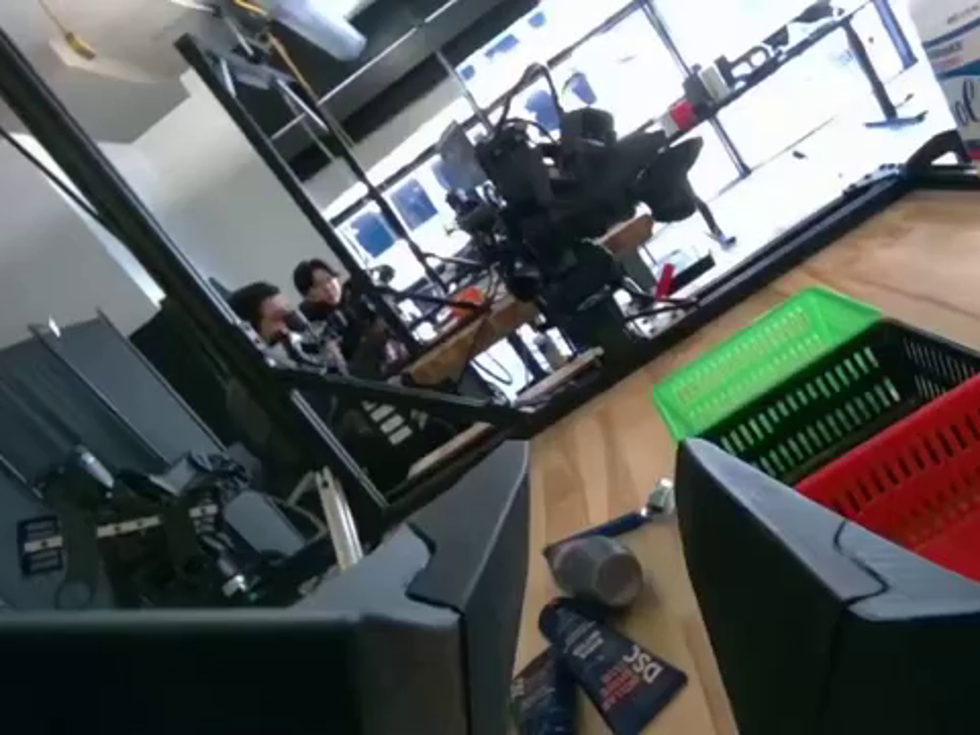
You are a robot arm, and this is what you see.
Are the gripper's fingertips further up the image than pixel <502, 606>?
Yes.

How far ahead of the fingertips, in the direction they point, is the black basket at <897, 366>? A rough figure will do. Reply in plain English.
Moving straight along its axis, the tool tip reaches the level of the black basket at <897, 366> after 29 centimetres.

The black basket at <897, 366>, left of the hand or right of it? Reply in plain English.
To center on the black basket at <897, 366>, the arm must translate right.

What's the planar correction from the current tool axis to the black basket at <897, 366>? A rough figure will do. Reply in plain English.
To center the black basket at <897, 366> on the tool axis, the gripper moves 20 centimetres right and 9 centimetres down.

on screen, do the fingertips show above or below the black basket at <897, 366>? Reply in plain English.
In the image, the fingertips are below the black basket at <897, 366>.

